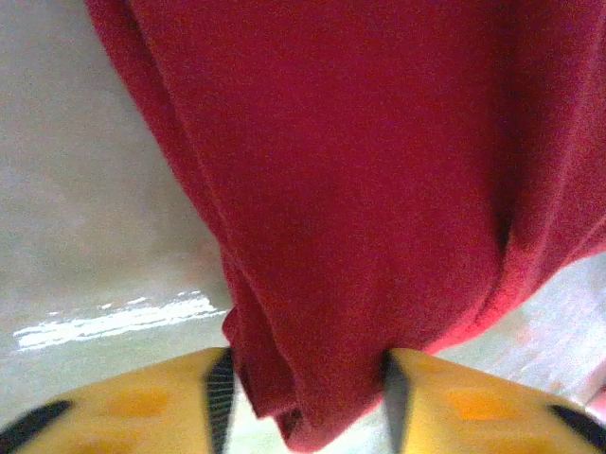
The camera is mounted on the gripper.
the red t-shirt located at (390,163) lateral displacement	right by 2.4 cm
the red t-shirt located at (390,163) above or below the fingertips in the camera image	above
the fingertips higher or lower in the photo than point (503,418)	higher
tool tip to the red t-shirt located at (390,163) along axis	3.9 cm
